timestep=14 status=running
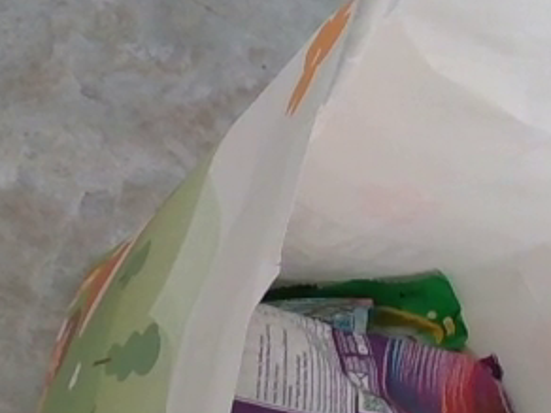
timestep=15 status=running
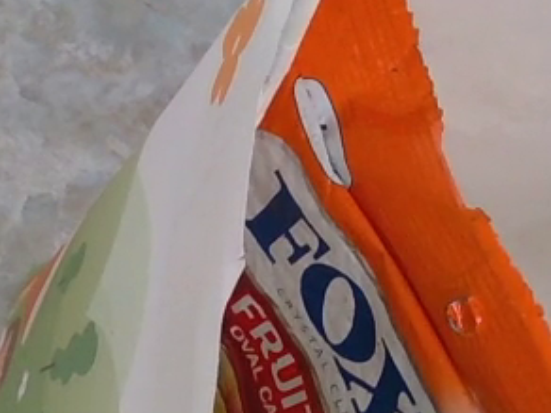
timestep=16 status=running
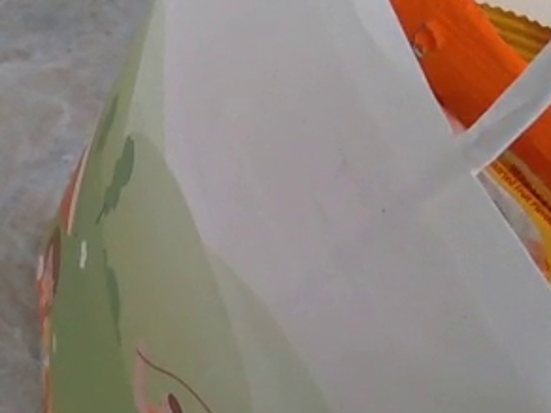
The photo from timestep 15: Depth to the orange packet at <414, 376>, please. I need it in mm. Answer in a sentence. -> Along the camera's viewing axis, the orange packet at <414, 376> is 130 millimeters out.
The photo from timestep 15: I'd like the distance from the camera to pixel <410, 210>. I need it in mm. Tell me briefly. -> Pixel <410, 210> sits 129 millimeters from the camera.
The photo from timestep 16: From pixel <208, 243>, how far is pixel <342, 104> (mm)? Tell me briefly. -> Pixel <208, 243> and pixel <342, 104> sit about 42 millimeters from each other.
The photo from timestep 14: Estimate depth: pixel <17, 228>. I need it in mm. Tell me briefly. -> Pixel <17, 228> has a depth from the camera of 344 millimeters.
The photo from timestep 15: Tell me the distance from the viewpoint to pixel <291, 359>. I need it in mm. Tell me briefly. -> The image puts pixel <291, 359> at a depth of 142 millimeters.
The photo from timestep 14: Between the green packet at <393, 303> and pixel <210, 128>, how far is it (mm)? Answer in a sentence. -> A straight line from pixel <210, 128> to the green packet at <393, 303> would be 175 millimeters long.
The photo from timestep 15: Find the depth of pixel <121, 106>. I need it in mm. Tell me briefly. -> The image puts pixel <121, 106> at a depth of 407 millimeters.
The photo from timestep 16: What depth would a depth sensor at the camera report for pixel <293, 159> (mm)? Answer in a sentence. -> Seen from the camera, pixel <293, 159> lies at a depth of 114 millimeters.
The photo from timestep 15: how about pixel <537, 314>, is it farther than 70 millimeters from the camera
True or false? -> True
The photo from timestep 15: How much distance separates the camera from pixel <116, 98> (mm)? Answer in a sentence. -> Relative to the camera, pixel <116, 98> sits at a depth of 407 millimeters.
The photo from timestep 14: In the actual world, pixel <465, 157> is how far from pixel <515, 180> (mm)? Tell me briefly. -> The distance from pixel <465, 157> to pixel <515, 180> is 18 millimeters.
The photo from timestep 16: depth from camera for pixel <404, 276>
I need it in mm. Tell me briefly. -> The camera depth at pixel <404, 276> is 101 millimeters.
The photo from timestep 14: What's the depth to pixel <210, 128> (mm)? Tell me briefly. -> Measured from the camera, pixel <210, 128> is 421 millimeters away.
